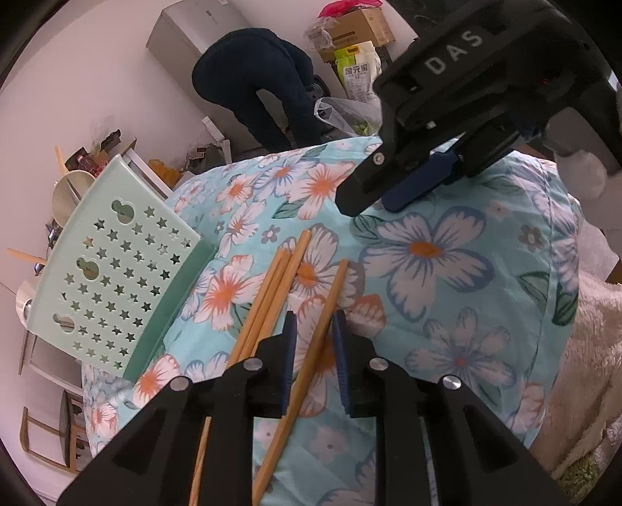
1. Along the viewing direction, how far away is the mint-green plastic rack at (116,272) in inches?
Judging by eye, the mint-green plastic rack at (116,272) is 6.1 inches from the camera.
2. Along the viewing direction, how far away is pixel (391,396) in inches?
Judging by eye, pixel (391,396) is 2.4 inches from the camera.
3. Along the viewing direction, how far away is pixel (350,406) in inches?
Judging by eye, pixel (350,406) is 2.6 inches from the camera.
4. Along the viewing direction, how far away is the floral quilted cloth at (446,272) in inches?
Judging by eye, the floral quilted cloth at (446,272) is 4.0 inches from the camera.
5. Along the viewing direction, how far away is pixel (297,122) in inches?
Judging by eye, pixel (297,122) is 42.4 inches from the camera.
